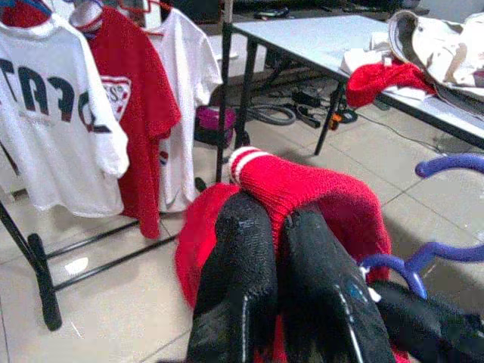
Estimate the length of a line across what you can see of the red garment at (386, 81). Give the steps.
Physical span ≈ 16.3 cm
Edge pixels: (347, 88), (423, 75)
Apparent span = √((423 - 347)² + (88 - 75)²) = 77 px
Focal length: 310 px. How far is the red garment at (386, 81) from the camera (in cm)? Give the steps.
Depth = focal length × physical span / apparent span = 310 × 16.3 / 77 = 65.6 cm
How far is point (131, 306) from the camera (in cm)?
93.5
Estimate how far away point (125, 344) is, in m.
0.857
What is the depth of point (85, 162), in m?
0.727
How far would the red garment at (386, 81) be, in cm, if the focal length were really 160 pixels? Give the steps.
Depth = focal length × physical span / apparent span = 160 × 16.3 / 77 = 33.9 cm
